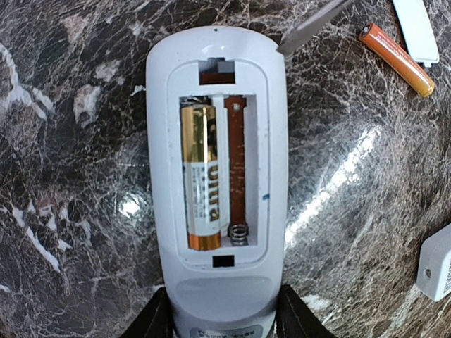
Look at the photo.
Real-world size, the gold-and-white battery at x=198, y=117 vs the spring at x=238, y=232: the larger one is the gold-and-white battery.
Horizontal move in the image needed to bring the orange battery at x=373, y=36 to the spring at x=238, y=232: left.
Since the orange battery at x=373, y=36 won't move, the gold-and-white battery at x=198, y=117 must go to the right in the image to meet it.
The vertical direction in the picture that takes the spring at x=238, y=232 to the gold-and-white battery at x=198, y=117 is up.
